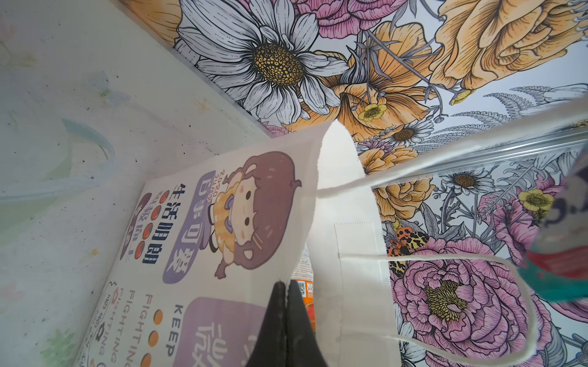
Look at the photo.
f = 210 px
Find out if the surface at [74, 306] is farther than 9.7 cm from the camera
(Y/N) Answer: Y
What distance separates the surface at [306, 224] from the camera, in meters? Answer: Close to 0.111 m.
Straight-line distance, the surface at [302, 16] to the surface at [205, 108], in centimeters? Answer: Around 22.6 cm.
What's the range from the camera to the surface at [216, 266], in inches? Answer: Roughly 5.6 in from the viewpoint.
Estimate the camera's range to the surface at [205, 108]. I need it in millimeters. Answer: Its depth is about 388 mm.
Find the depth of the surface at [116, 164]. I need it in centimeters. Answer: It's roughly 26.1 cm from the lens.
